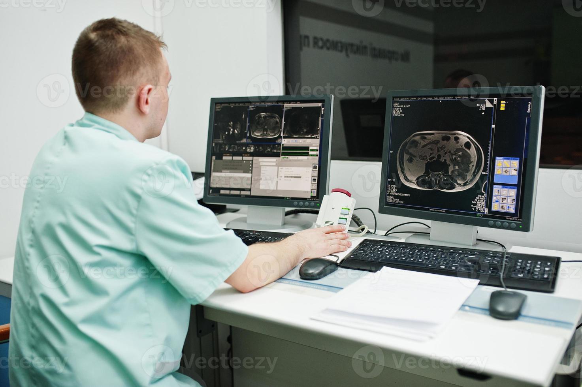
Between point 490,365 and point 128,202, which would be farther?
point 128,202

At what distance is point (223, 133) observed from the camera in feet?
5.73

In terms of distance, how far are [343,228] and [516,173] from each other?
0.52 m

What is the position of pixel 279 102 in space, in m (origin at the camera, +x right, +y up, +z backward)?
(-0.04, 0.33, -1.65)

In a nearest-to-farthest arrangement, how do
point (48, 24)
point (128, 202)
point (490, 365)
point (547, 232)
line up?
1. point (490, 365)
2. point (128, 202)
3. point (547, 232)
4. point (48, 24)

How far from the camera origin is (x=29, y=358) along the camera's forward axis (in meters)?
0.94

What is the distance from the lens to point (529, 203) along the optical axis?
1.24 m

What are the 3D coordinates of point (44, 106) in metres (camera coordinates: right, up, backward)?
(-1.01, 0.35, -1.83)

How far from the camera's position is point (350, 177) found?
1887mm

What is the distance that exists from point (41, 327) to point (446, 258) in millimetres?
969

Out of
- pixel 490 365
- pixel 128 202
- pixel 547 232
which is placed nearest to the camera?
pixel 490 365

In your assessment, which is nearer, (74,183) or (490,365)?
(490,365)

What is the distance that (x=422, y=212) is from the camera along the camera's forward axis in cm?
142

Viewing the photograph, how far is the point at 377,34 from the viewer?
205 centimetres

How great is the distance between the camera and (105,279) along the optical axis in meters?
0.90

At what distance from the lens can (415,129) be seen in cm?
143

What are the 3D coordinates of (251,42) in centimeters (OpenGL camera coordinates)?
(-18, 69, -206)

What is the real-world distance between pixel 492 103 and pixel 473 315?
66 centimetres

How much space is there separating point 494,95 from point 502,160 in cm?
19

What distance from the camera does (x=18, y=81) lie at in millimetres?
1734

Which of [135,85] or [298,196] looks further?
[298,196]

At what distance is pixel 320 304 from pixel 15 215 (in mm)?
1416

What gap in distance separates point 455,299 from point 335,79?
55.8 inches
